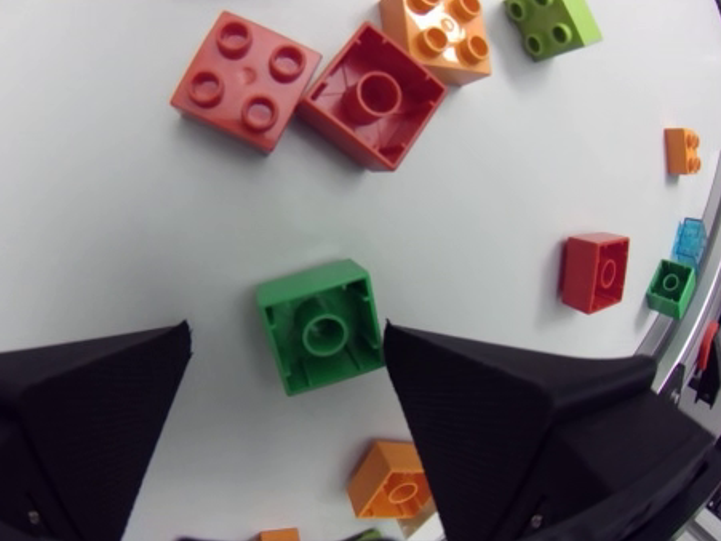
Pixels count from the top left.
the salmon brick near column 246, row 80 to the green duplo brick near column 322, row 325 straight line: 7.4 cm
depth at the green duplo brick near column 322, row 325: 10.9 cm
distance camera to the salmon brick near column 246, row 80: 8.2 cm
